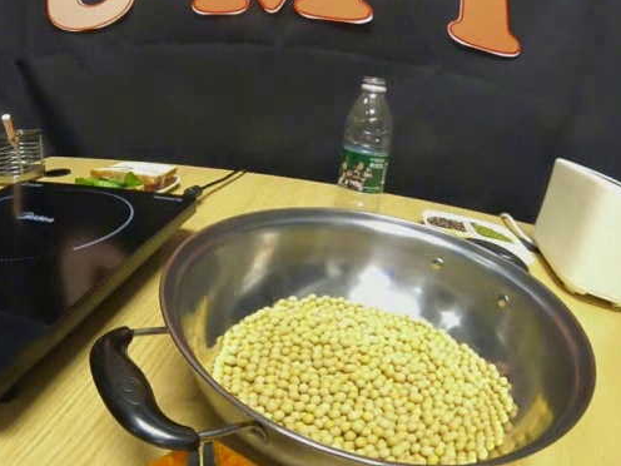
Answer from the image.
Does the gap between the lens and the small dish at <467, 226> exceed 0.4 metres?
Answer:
Yes
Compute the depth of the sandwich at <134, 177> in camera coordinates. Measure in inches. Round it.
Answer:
20 inches
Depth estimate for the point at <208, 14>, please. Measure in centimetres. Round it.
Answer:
69 centimetres
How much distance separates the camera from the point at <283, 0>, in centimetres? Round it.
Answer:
68 centimetres
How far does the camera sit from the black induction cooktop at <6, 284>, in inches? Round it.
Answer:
8 inches
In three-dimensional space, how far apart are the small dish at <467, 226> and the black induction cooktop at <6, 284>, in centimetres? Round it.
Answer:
58 centimetres
